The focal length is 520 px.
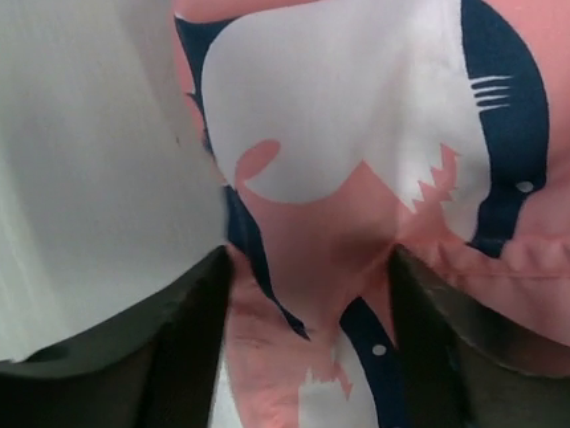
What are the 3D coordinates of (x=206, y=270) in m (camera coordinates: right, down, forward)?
(-0.019, 0.014, 0.127)

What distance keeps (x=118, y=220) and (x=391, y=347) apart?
3.41 inches

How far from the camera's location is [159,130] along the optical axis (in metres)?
0.151

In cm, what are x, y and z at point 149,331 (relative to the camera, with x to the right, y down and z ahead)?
(-2.3, 2.0, 8.9)

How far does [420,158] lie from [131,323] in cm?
7.4

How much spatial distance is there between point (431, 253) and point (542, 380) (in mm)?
87

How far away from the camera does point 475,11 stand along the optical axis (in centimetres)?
10.8

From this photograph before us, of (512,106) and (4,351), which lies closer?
(512,106)

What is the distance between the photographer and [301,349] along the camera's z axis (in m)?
0.154

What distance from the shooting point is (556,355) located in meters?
0.073

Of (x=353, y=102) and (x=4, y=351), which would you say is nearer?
(x=353, y=102)

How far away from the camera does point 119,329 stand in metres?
0.091

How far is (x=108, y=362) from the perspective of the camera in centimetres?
7.4

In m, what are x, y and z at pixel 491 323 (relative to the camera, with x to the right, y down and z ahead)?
(0.036, 0.019, 0.089)

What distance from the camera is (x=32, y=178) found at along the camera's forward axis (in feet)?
0.480

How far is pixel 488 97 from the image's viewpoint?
0.376 ft

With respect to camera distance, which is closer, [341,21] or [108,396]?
[108,396]

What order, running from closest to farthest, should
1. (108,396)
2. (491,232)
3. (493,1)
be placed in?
1. (108,396)
2. (493,1)
3. (491,232)

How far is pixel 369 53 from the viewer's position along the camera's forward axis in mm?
113

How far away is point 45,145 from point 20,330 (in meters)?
0.054

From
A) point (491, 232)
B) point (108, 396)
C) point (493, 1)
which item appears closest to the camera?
point (108, 396)

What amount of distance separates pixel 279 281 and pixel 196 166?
0.043 metres
